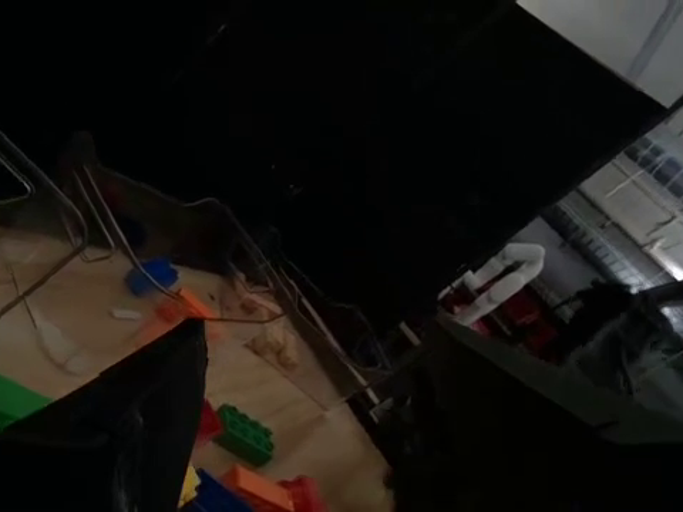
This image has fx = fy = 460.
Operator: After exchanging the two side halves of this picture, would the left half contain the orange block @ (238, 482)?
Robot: No.
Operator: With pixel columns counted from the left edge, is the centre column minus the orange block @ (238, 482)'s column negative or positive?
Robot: Positive.
